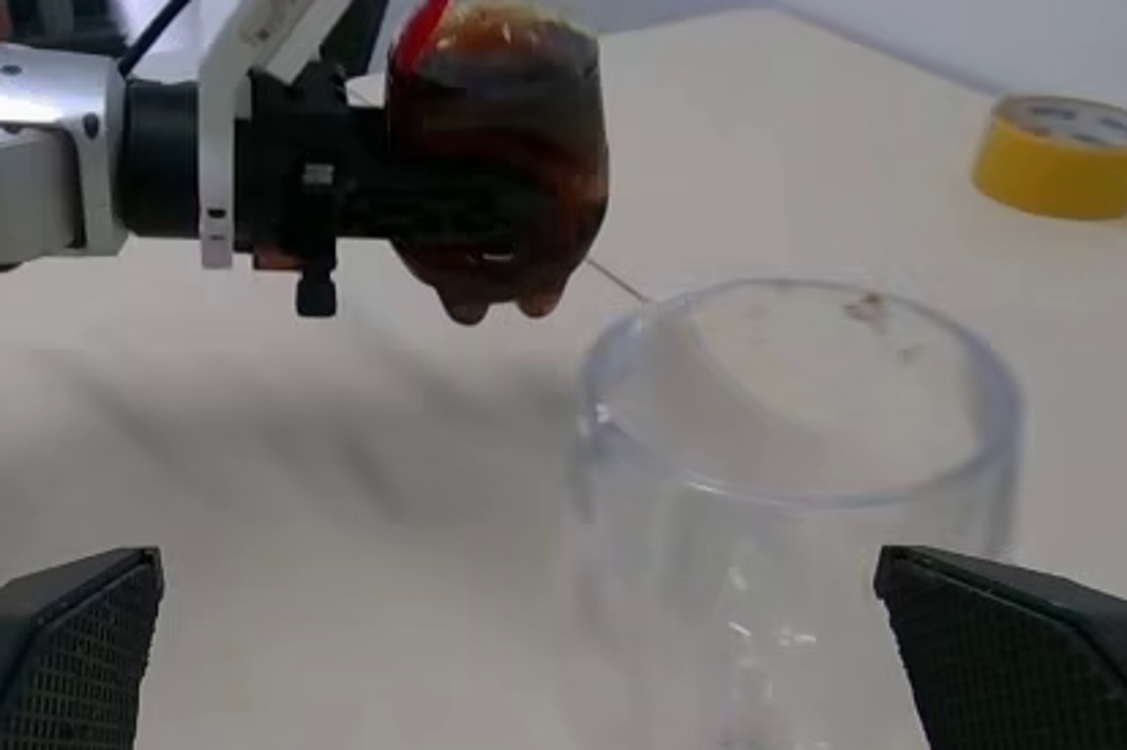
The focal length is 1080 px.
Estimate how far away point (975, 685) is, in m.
0.09
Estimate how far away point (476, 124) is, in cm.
31.8
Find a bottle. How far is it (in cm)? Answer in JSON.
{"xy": [506, 118], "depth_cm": 31.7}
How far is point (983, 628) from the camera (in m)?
0.09
